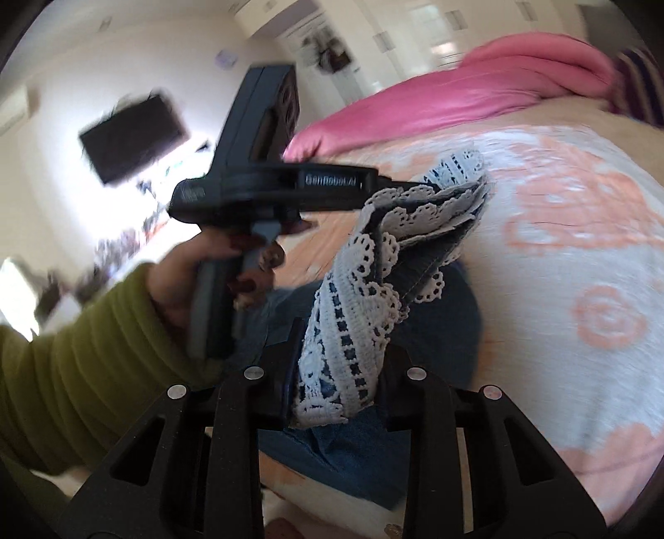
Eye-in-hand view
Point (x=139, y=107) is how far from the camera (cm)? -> Approx. 125.8 centimeters
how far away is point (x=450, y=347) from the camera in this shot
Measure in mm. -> Approx. 161 millimeters
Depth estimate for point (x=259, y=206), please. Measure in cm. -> Approx. 13.3 centimeters
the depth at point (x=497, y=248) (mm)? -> Approx. 218 millimeters
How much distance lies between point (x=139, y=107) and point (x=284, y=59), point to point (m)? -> Approx. 2.269 meters
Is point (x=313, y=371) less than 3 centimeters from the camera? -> No
